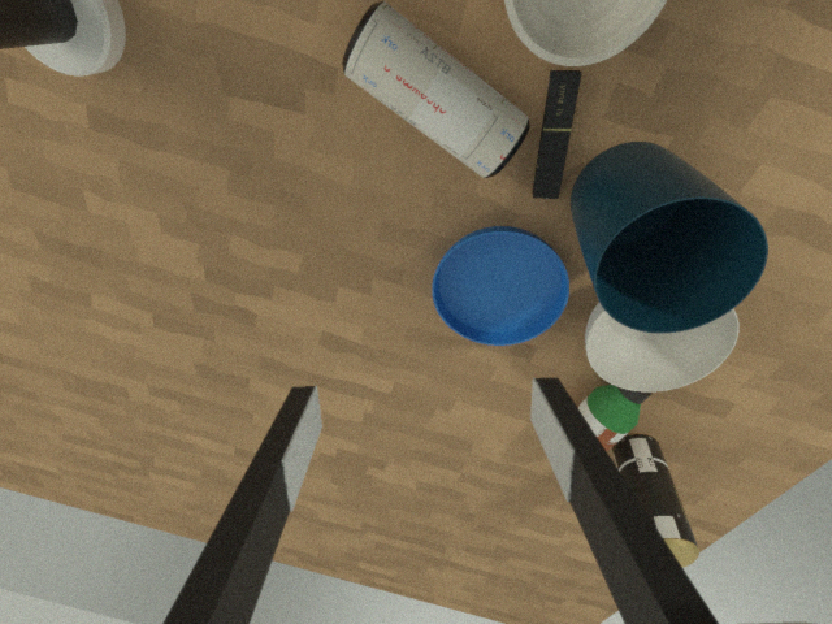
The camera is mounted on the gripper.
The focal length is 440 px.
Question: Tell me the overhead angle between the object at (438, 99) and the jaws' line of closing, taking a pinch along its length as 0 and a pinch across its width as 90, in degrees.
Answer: 36

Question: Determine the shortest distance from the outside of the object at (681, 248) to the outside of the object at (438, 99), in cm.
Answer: 6.1

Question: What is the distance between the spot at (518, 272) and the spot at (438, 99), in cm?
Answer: 18.0

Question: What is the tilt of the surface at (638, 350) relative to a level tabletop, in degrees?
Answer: 42

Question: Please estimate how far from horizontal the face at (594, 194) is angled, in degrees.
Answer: 89

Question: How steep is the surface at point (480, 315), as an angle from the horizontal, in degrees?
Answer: 0

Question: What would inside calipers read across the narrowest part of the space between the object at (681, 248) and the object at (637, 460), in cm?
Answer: 25.0

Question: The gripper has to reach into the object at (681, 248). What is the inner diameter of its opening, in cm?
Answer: 9.2

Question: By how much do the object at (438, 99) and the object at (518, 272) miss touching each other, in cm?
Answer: 5.2

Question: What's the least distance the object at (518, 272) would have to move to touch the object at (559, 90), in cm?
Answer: 3.0

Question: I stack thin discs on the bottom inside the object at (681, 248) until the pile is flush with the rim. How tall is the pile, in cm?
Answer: 12.4

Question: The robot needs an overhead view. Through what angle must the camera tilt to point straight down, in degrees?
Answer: 36

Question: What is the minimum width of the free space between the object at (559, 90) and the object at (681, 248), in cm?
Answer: 1.1

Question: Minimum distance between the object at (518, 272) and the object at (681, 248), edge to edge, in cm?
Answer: 2.4

